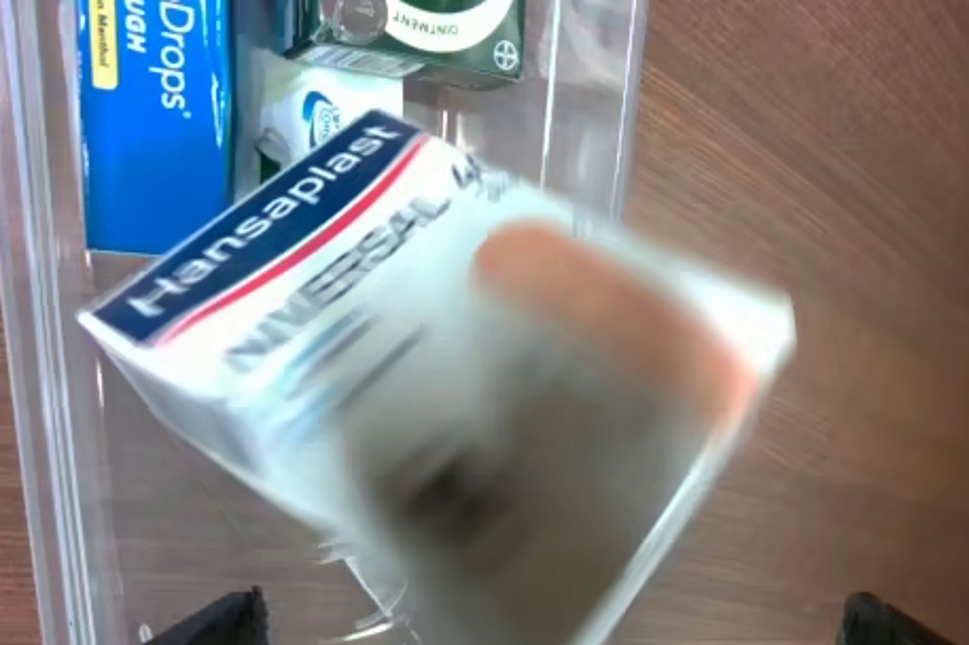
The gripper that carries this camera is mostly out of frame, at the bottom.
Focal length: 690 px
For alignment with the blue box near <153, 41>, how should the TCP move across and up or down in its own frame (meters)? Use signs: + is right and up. (-0.077, 0.074)
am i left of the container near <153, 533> no
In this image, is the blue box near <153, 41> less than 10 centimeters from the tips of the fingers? no
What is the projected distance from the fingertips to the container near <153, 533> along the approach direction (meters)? 0.118
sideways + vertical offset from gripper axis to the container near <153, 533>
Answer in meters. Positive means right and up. (-0.138, -0.078)
